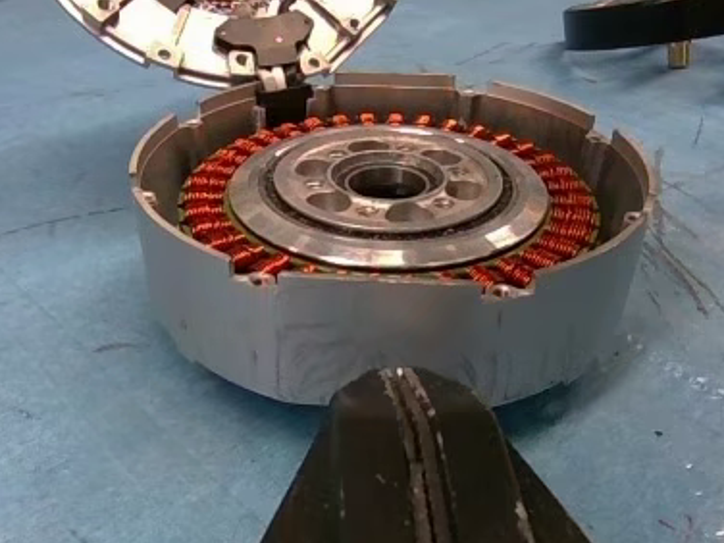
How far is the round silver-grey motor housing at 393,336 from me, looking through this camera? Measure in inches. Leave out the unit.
4.4
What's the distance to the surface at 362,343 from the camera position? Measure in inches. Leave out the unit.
4.4
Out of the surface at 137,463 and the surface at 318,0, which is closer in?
surface at 137,463
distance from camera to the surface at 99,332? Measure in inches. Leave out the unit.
5.9
